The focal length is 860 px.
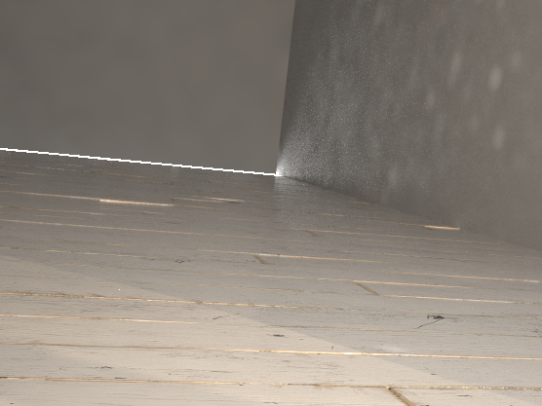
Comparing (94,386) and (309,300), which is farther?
(309,300)

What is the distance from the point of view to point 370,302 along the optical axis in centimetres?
177

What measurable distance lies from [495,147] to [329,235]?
93 cm

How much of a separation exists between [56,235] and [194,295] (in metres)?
0.71

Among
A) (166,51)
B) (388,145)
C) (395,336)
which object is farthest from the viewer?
(166,51)

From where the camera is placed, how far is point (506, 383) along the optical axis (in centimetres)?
126

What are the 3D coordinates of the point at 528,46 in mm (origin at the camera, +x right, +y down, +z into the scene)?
(981, -594, 3197)

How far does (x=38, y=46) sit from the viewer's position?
6.00 metres

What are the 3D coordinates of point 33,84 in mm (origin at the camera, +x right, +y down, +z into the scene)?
(-1648, -829, 6025)

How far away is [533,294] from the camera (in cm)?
208

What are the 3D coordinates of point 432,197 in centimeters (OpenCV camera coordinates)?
(73, -3, 391)

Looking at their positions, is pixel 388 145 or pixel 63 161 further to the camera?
pixel 63 161

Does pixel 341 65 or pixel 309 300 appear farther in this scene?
pixel 341 65

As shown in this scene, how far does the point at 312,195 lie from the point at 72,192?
5.32 ft

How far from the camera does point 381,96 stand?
181 inches

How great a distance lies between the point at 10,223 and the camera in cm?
235

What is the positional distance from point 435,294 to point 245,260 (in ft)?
1.58

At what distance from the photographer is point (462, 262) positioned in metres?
2.53

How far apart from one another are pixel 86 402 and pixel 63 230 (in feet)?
4.56

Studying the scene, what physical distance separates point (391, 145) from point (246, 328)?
3.10 metres

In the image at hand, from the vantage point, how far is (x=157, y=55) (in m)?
6.21

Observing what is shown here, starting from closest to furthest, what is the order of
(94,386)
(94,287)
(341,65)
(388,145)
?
(94,386) → (94,287) → (388,145) → (341,65)

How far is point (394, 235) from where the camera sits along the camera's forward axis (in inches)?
121
